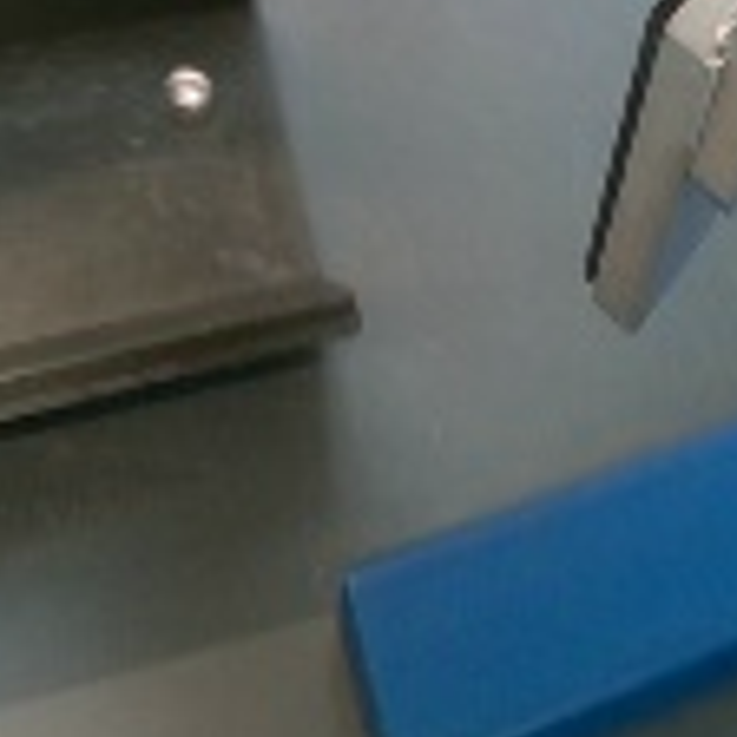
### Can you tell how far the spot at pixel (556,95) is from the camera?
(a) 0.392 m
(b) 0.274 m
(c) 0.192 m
(b) 0.274 m

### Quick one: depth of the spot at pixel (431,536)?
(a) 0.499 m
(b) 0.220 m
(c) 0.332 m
(b) 0.220 m

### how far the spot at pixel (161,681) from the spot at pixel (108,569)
0.021 m

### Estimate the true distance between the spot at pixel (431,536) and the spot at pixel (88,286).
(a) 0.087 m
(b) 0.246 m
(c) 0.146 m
(a) 0.087 m

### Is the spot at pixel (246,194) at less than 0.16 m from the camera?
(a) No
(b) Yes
(a) No

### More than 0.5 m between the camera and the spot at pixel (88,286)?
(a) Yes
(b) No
(b) No

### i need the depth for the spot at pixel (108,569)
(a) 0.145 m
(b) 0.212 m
(b) 0.212 m

